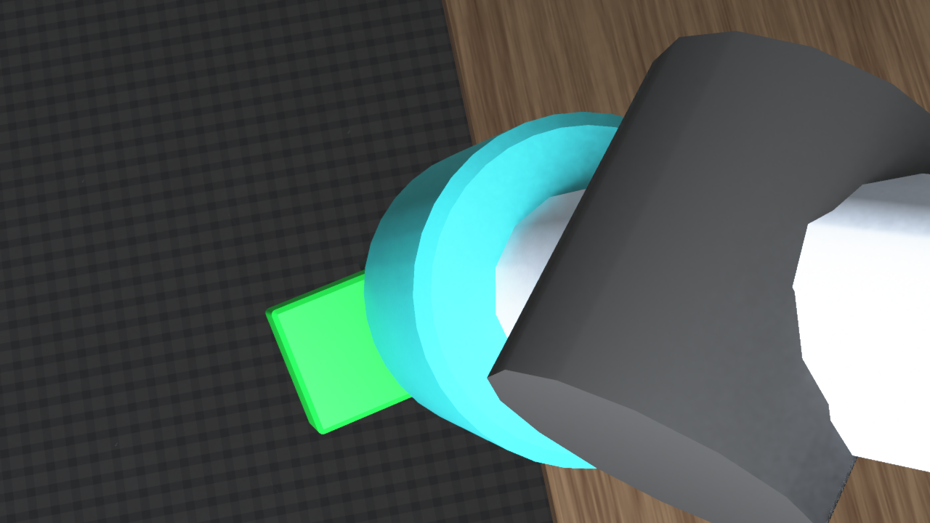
(1) Find which of the spot at pixel 15,409 and the spot at pixel 617,122 lies farther from the camera.
Solution: The spot at pixel 15,409
(2) Find which of the spot at pixel 399,320 and the spot at pixel 125,118 lies farther from the camera.
Solution: The spot at pixel 125,118
(3) Find which of the spot at pixel 284,351 and the spot at pixel 509,325 lies farther from the camera.
Solution: The spot at pixel 284,351
(4) Is the spot at pixel 446,325 nearer than 7 in to the camera or not? Answer yes or no.
Solution: No
